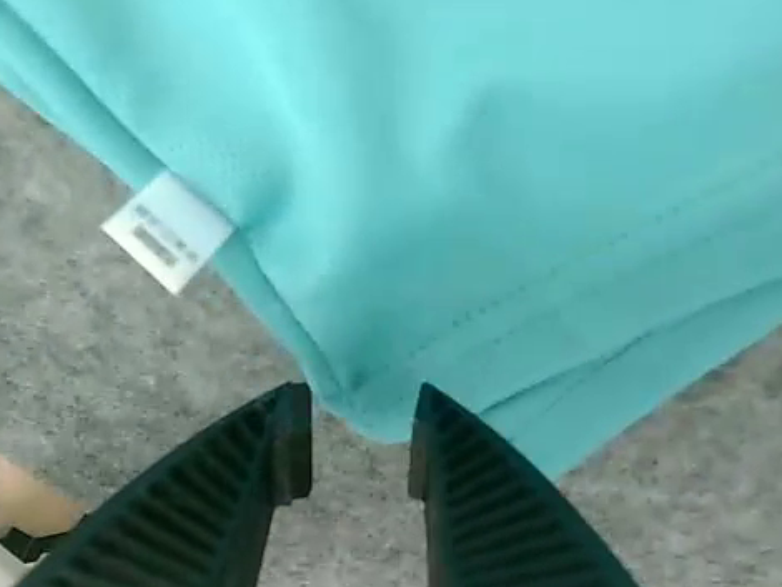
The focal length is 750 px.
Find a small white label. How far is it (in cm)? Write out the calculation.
Position in the image: (167, 233)
Edges: (134, 196), (205, 261)
Span in the image = sqrt((205 - 134)^2 + (261 - 196)^2) = 96 px
Actual span ≈ 1.7 cm
Distance = focal length * actual span / span in the image = 750 * 1.7 / 96 = 13.3 cm
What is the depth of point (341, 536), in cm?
16.8
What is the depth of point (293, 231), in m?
0.13
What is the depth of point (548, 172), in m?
0.12
